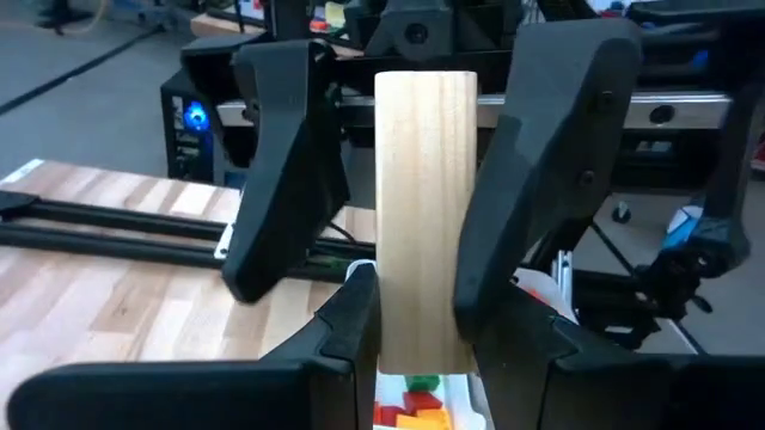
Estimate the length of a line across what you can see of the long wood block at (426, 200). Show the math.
True span: about 7.8 cm
Endpoints: (426, 72), (426, 374)
Span in pixels = 374 - 72 = 302 px
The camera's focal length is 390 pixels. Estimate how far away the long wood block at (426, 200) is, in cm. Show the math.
Depth = focal length * true span / span in pixels = 390 * 7.8 / 302 = 10.1 cm
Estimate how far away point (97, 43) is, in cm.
362.8
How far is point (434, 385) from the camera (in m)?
0.417
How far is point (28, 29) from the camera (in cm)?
352.5
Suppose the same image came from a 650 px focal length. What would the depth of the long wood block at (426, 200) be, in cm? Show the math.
Depth = focal length * true span / span in pixels = 650 * 7.8 / 302 = 16.8 cm
